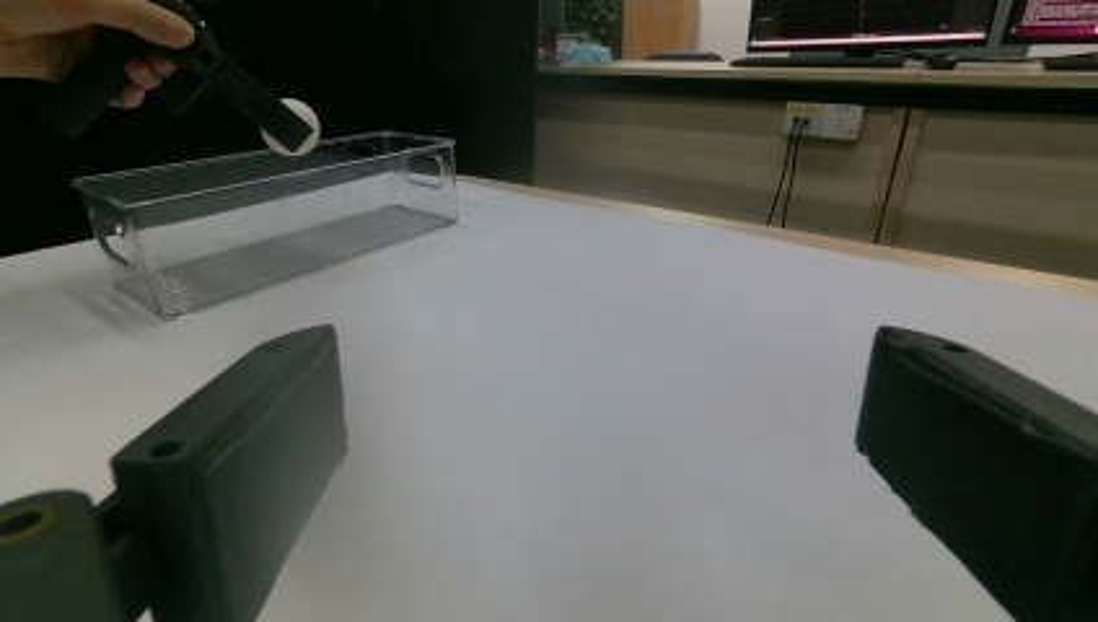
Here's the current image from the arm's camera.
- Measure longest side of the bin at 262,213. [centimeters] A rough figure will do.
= 25
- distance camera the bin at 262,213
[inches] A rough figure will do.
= 14
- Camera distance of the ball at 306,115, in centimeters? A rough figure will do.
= 40
